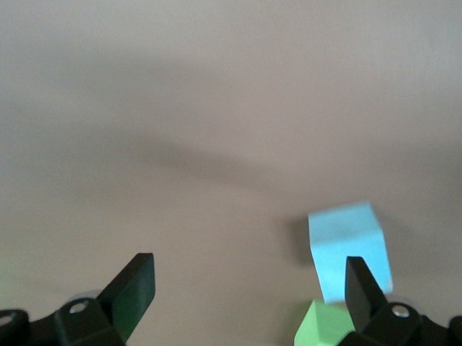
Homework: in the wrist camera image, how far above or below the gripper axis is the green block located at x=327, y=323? I'd say 12.4 cm down.
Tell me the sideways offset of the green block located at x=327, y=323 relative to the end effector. My estimate is 6.6 cm to the right.
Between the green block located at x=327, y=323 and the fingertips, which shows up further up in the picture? In the picture, the fingertips appear further up.
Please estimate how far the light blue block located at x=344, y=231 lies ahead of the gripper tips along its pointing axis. 12.2 cm in the pointing direction.
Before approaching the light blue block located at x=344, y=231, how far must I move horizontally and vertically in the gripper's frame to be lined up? Move the gripper 7.5 cm to the right and 2.1 cm down.
